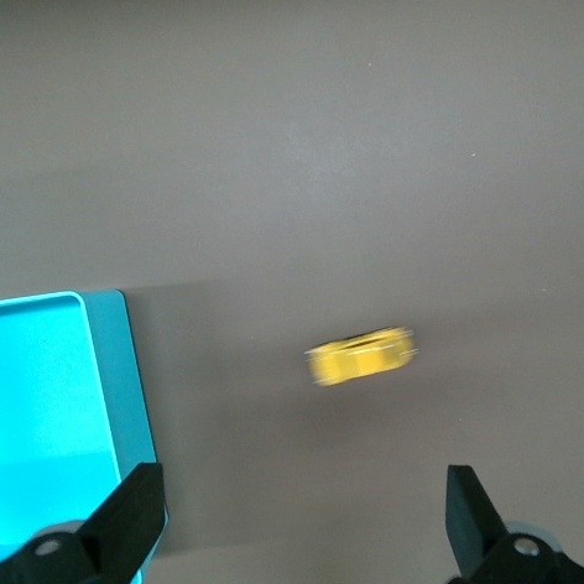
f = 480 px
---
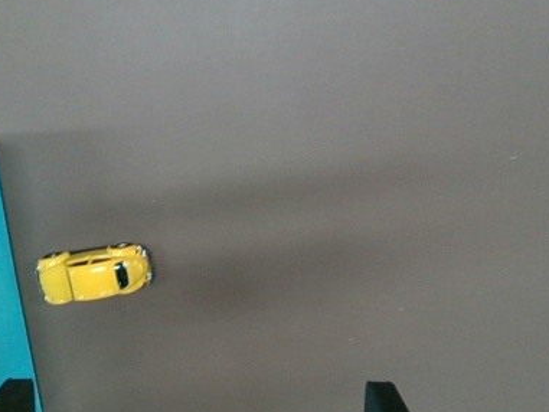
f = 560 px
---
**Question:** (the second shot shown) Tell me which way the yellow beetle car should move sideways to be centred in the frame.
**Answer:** right

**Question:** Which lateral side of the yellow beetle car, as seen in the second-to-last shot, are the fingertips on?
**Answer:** left

